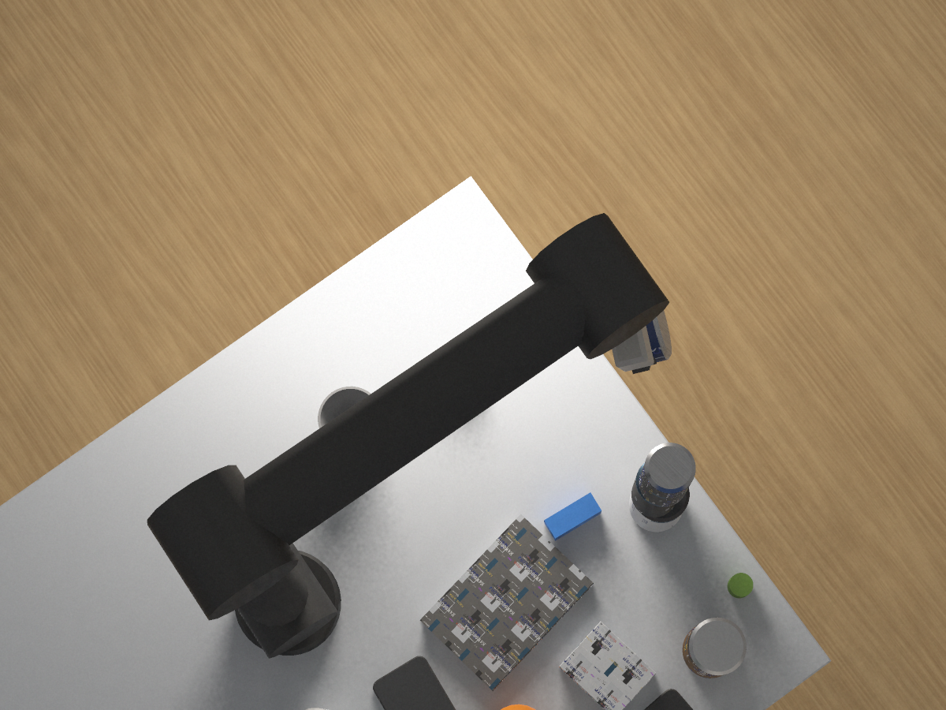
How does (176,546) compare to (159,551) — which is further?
(159,551)

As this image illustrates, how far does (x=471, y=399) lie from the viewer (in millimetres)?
1865

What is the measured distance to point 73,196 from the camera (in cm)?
337.0

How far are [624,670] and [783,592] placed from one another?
0.87m

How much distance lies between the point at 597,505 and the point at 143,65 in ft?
4.54

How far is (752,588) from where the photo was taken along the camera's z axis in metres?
2.41

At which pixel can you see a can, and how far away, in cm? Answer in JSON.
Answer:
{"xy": [667, 474], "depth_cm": 207.5}

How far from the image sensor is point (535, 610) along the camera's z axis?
95.36 inches

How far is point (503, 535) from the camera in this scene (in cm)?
244.1

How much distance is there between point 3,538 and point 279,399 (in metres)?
0.38

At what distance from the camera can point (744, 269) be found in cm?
330.6

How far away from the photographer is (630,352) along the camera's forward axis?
6.687 ft

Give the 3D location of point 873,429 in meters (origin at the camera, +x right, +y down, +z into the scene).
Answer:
(0.647, 0.120, 3.249)

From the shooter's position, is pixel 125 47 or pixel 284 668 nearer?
pixel 284 668

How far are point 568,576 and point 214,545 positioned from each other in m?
0.74

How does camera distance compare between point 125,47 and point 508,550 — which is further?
point 125,47

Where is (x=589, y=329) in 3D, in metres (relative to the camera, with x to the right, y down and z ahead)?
(0.110, -0.024, 1.900)

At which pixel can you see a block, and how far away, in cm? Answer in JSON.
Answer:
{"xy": [572, 516], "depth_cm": 242.9}

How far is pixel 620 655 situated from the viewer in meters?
2.40
